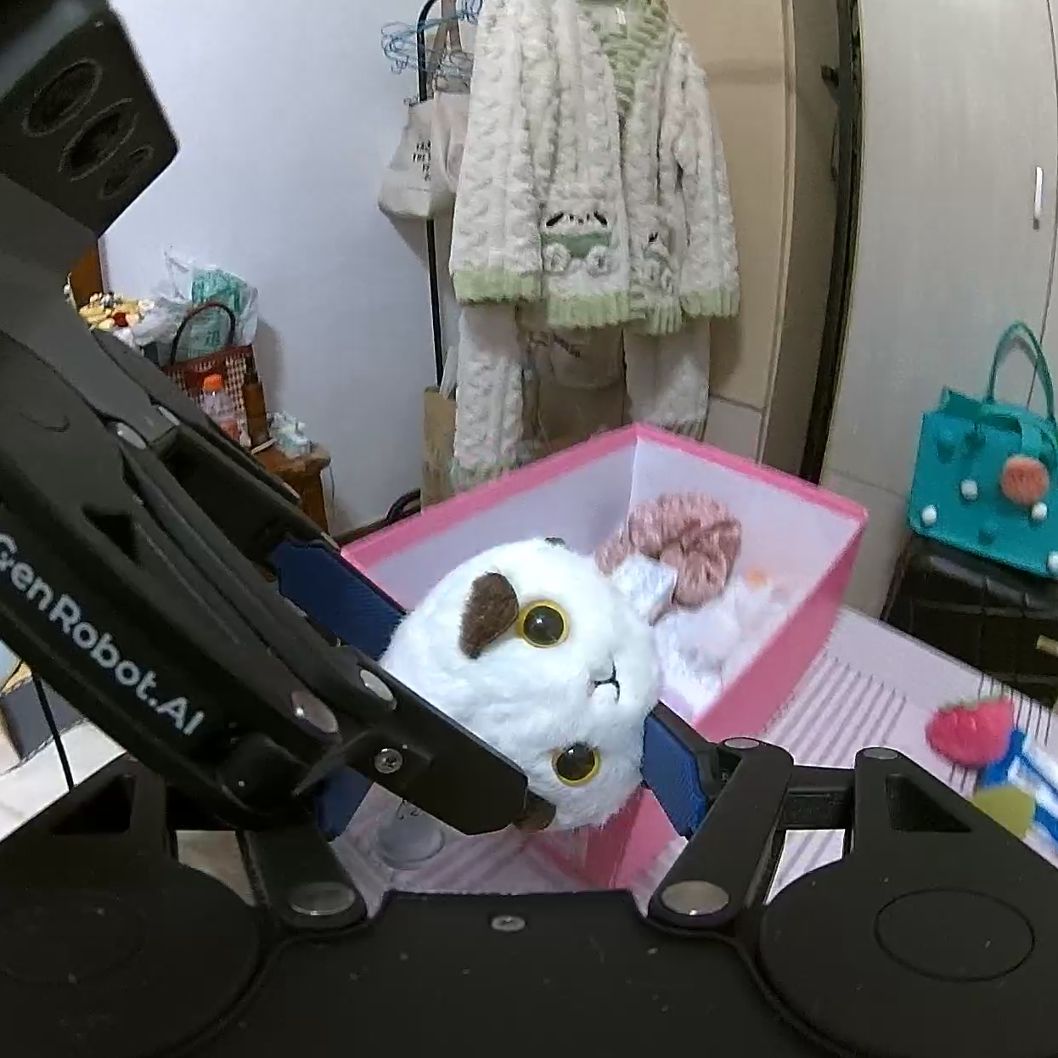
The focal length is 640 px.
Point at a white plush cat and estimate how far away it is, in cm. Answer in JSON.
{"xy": [524, 645], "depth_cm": 13.1}
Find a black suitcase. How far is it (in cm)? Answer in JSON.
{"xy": [1024, 630], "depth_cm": 70.9}
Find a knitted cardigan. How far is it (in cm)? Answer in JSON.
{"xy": [594, 212], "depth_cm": 87.7}
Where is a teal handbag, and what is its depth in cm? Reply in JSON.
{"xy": [1005, 481], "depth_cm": 68.3}
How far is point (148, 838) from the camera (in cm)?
6.2
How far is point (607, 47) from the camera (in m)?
0.768
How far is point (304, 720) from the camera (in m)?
0.072
